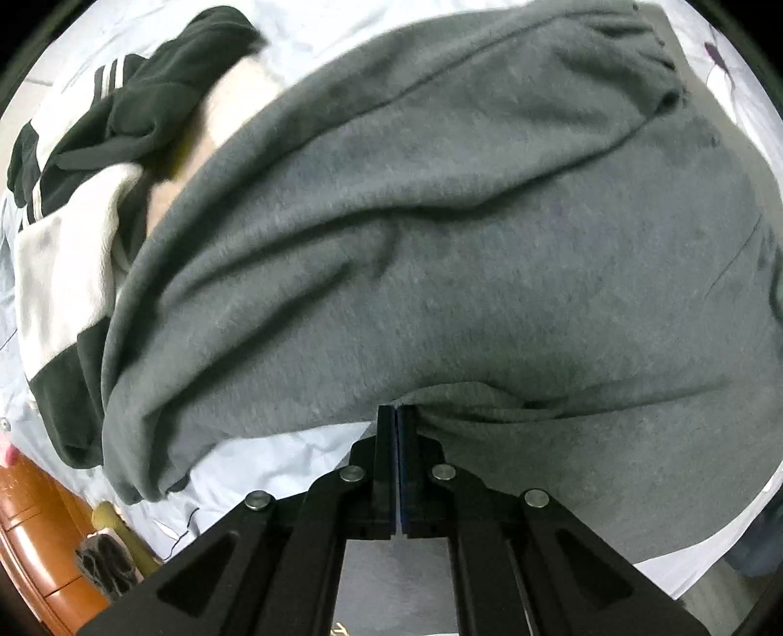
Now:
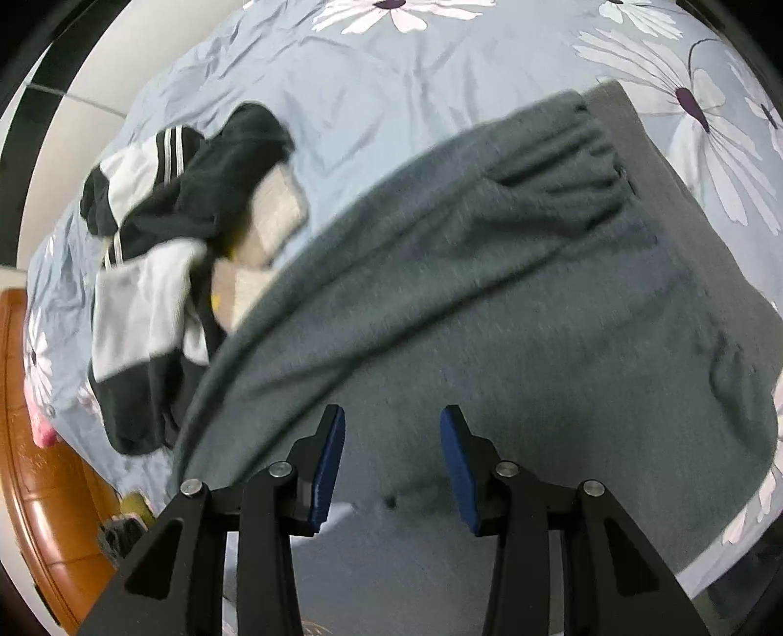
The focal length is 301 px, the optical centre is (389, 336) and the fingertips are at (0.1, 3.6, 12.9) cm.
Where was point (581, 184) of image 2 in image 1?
[655, 58]
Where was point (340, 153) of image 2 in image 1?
[335, 36]
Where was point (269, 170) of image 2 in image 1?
[233, 66]
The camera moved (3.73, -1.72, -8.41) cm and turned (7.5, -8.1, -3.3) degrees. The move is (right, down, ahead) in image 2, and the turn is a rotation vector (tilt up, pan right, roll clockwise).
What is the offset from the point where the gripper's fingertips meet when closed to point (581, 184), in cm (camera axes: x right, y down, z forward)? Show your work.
Same point in image 1: (655, 58)
Lens distortion: too large to triangulate
Depth by eye: about 13.8 cm
Right of the camera: about 11.7 cm
Down from the camera: about -9.3 cm
Offset = (right, down, depth) - fingertips = (11.7, -9.3, 13.8) - (0.1, 3.6, 12.9) = (11.6, -12.9, 0.9) cm
Would the fingertips close on that exact spot? no
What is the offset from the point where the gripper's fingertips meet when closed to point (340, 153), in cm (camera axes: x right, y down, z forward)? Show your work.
Same point in image 1: (335, 36)
Lens distortion: too large to triangulate
Depth by eye: about 23.0 cm
Right of the camera: about -4.3 cm
Down from the camera: about -16.4 cm
Offset = (right, down, depth) - fingertips = (-4.3, -16.4, 23.0) - (0.1, 3.6, 12.9) = (-4.4, -20.0, 10.1) cm
Would the fingertips close on that exact spot? no
